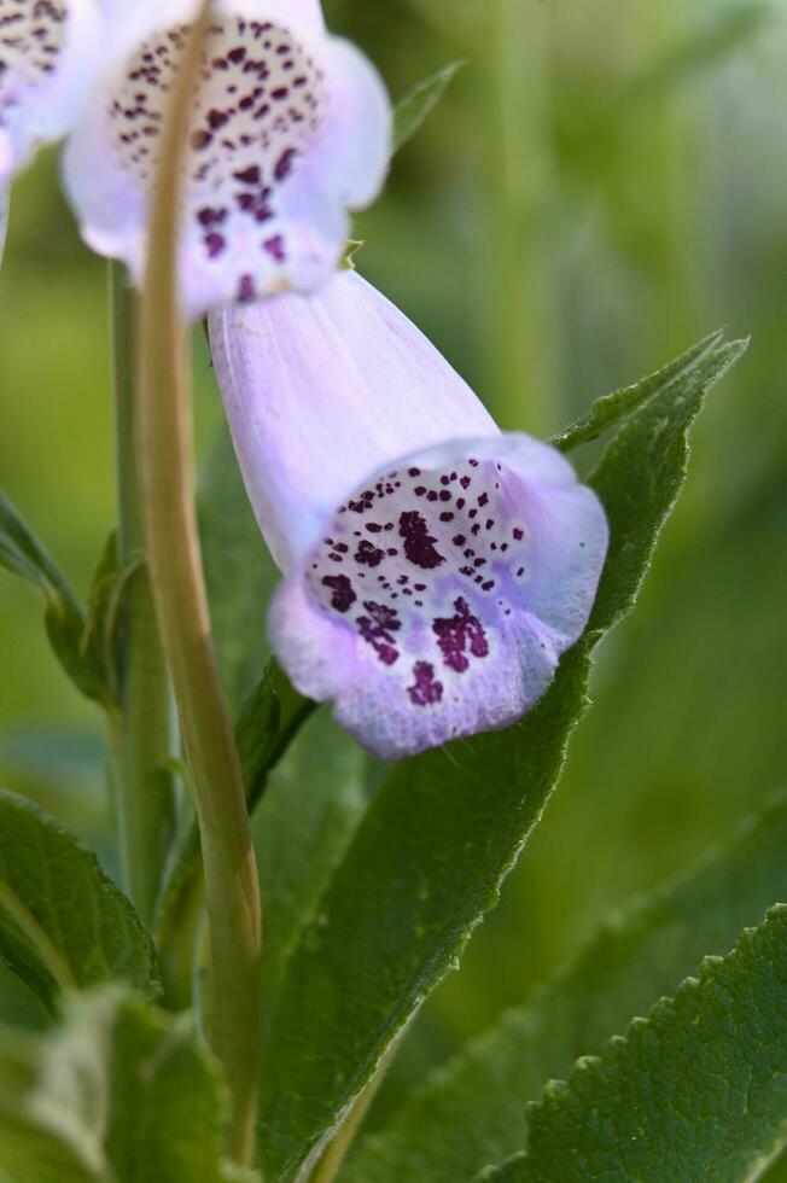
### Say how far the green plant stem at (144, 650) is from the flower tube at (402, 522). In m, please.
0.031 m.

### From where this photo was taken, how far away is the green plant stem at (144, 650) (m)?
0.250 m.

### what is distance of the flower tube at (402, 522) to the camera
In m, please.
0.237 m.

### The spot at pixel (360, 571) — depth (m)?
0.233 m.

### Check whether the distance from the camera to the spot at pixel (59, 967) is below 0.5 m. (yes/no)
Yes.

